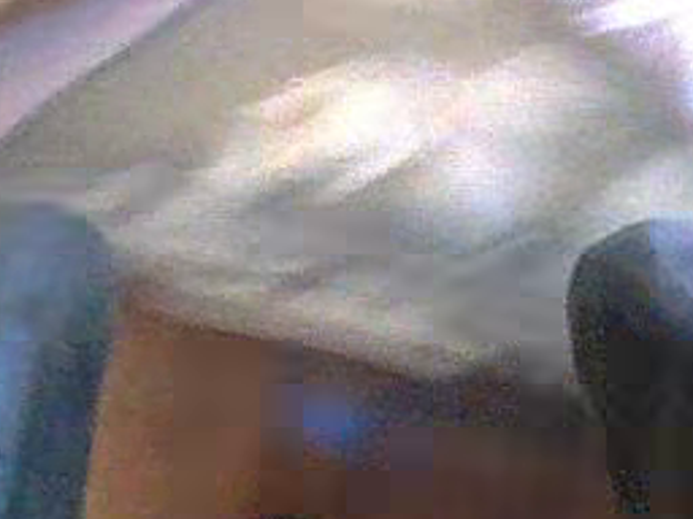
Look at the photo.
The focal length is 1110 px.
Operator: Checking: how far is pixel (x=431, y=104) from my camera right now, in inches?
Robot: 11.0 in
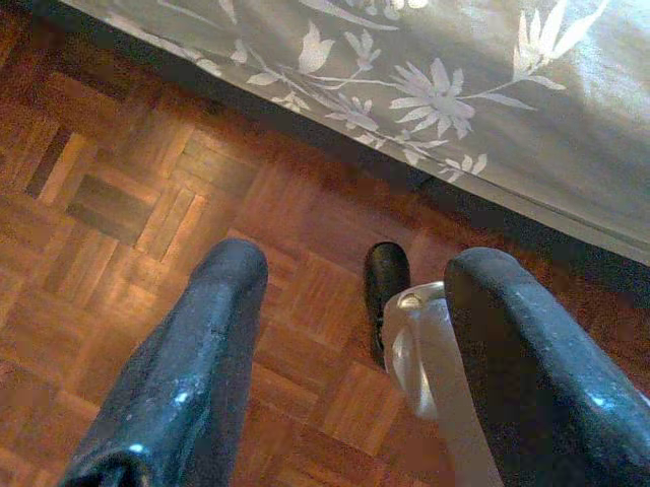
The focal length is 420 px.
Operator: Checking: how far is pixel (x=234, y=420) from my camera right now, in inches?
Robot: 2.8 in
